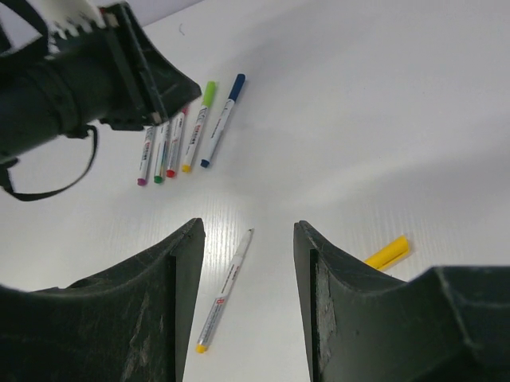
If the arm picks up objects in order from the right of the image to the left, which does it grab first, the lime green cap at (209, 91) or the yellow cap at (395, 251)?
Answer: the yellow cap
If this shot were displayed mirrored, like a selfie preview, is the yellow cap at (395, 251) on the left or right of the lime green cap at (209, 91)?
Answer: left
